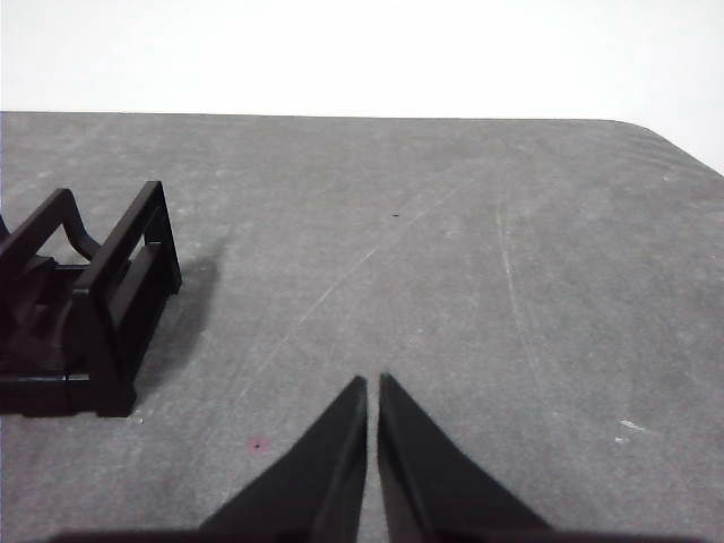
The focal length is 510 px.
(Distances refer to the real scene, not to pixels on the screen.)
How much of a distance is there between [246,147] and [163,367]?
354 mm

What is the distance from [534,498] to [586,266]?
0.725 ft

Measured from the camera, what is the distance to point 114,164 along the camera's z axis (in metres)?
0.53

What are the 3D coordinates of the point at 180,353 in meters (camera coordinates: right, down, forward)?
(-0.112, 0.049, 0.301)

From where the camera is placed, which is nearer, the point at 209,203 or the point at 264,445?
the point at 264,445

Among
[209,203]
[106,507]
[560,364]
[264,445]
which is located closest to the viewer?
[106,507]

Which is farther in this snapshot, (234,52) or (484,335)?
(234,52)

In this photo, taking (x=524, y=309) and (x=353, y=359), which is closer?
(x=353, y=359)

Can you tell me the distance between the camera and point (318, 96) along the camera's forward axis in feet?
2.23

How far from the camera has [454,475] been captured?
0.08m

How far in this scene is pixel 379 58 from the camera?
659mm

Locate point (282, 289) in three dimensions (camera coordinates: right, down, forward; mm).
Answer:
(-63, 14, 359)

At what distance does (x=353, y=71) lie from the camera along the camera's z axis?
0.67m

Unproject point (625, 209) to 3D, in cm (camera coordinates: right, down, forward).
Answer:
(24.3, -5.8, 49.1)

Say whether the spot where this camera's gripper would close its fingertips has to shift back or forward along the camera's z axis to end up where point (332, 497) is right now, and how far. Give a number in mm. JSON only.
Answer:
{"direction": "back", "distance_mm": 49}

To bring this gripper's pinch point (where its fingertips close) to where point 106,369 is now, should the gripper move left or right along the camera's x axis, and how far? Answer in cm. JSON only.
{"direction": "left", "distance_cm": 12.7}

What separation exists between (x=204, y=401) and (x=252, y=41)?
0.51 metres

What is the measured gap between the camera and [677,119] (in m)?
0.73

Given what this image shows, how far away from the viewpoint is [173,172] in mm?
517

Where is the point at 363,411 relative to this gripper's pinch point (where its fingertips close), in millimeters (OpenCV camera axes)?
(-2, -1, -20)

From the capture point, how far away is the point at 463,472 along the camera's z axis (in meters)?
0.08

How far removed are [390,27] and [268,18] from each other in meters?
0.15

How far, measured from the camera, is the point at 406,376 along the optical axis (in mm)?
293

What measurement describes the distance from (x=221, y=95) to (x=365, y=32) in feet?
0.67

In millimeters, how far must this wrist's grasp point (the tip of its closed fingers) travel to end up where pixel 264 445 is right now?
149

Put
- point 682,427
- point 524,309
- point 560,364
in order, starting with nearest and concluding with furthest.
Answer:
1. point 682,427
2. point 560,364
3. point 524,309

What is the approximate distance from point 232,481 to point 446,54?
59.2cm
